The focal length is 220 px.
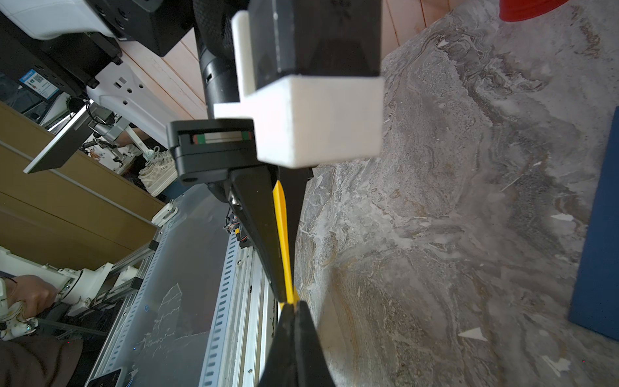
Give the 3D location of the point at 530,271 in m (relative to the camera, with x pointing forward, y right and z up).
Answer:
(0.213, 0.199, -0.065)

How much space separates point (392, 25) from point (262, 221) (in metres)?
0.616

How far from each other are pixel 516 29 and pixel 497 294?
0.399 m

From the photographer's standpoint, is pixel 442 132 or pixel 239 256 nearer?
pixel 442 132

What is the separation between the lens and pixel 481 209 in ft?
0.857

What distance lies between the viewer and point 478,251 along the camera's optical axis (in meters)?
0.242

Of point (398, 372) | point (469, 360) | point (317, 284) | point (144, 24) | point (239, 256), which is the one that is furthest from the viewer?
point (239, 256)

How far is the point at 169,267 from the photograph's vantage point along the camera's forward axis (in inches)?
24.06

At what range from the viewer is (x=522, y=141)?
275mm

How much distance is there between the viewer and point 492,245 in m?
0.238

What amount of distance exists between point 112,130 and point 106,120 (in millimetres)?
36

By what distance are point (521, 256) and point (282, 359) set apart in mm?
261

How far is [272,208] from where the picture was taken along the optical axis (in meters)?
0.119

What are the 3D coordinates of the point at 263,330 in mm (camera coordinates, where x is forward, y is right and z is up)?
(333, -71, -194)

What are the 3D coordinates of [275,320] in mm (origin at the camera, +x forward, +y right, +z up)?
(331, -53, -178)

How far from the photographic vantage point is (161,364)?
41.8 cm

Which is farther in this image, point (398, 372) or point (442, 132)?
point (442, 132)

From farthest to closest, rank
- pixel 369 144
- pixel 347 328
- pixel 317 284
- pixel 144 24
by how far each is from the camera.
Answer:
pixel 317 284
pixel 347 328
pixel 144 24
pixel 369 144

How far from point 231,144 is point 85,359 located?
107.2 cm

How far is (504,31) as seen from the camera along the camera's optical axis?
0.382 metres

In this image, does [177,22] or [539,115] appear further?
[539,115]

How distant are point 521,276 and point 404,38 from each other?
54.9cm

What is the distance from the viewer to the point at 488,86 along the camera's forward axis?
342 mm
